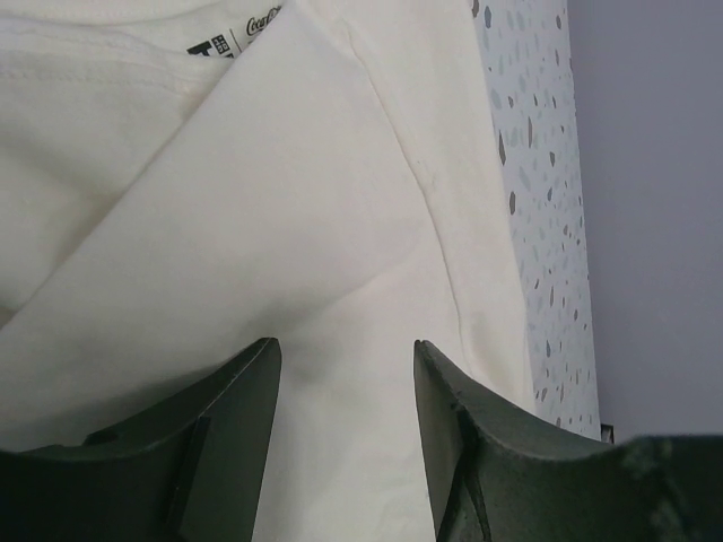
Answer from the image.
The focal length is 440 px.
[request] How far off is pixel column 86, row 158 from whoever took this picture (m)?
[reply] Roughly 0.108 m
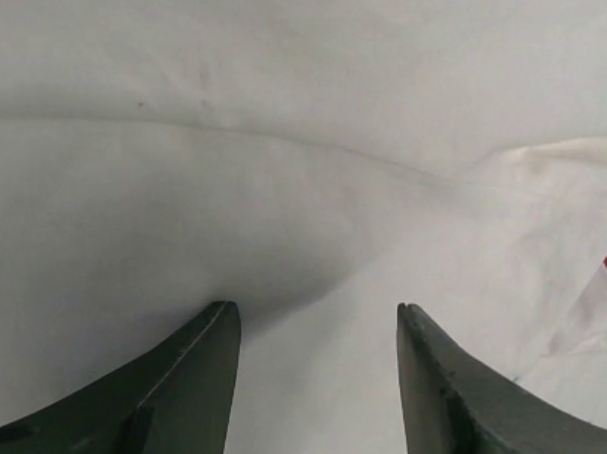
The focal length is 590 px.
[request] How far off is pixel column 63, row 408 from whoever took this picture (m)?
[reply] Roughly 0.084 m
